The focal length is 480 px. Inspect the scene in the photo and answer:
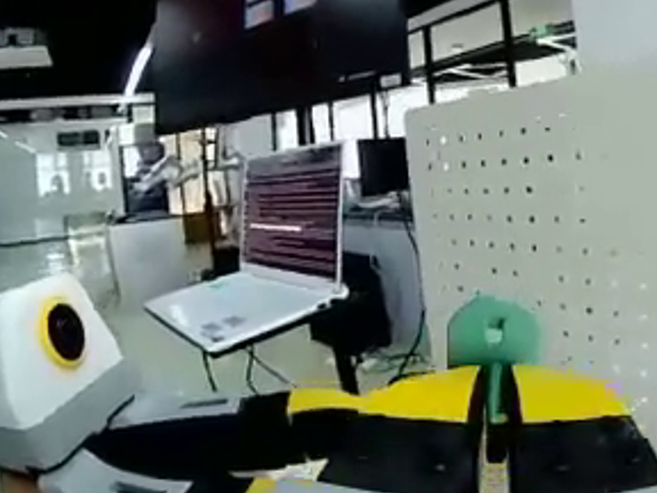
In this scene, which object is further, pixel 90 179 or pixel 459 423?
pixel 90 179

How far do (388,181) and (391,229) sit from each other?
18.79 inches

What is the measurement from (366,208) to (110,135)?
12.095 ft

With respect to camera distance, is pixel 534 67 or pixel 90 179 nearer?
pixel 534 67

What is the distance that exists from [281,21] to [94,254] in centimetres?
459.8

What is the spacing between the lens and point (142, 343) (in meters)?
2.864

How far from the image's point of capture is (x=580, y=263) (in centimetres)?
35.2

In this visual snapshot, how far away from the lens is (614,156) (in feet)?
0.990

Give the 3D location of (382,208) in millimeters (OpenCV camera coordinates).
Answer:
(326, -228, 2920)

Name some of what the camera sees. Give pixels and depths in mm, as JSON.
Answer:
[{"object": "open laptop", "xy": [245, 297], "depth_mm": 837}, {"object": "dark wall screen", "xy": [277, 3], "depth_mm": 720}]

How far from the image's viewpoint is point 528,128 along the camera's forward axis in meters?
0.368

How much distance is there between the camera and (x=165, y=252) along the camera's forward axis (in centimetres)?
410.4

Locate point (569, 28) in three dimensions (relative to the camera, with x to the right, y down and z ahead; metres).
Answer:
(1.825, -1.683, 3.132)

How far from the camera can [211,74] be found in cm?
84.5

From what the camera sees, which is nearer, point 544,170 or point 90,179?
point 544,170

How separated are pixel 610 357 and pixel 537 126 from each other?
20.5 cm

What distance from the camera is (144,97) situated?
5.262m

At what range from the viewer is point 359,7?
62.9 cm
